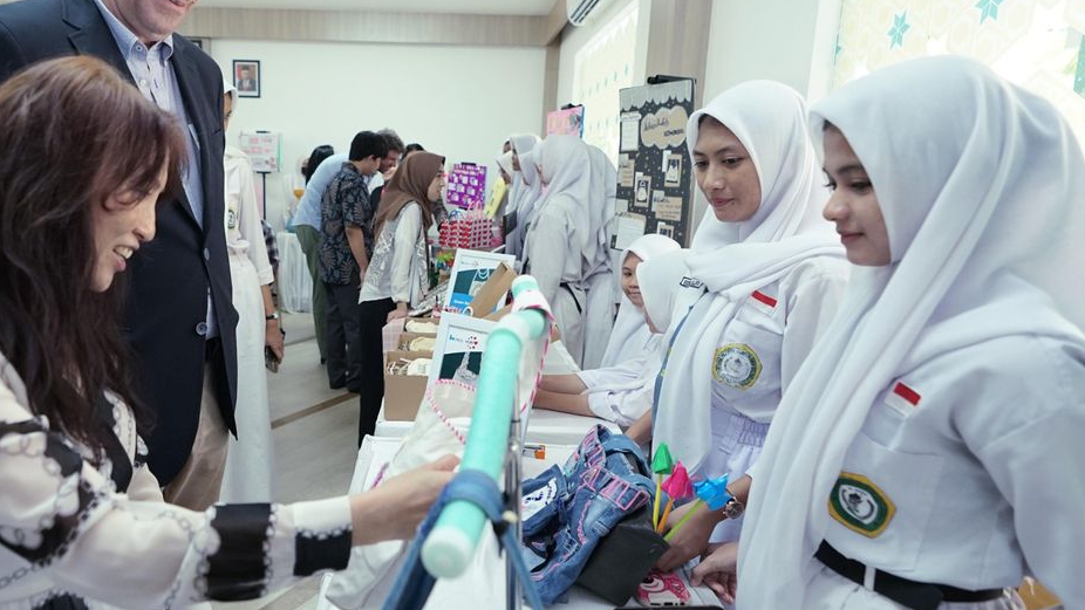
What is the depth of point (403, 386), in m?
1.699
